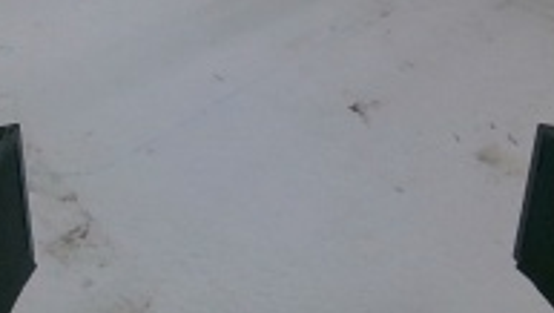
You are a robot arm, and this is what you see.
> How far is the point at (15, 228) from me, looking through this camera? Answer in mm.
Approximately 92 mm.
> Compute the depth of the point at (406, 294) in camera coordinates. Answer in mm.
I'd say 188 mm.
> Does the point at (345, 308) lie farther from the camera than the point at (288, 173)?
No.
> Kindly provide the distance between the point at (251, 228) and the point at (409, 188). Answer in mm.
It's about 58 mm.
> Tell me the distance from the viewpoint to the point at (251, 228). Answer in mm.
It's about 202 mm away.
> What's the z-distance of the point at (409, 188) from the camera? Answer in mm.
Somewhere near 220 mm.
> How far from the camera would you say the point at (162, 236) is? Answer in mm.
Estimated at 196 mm.
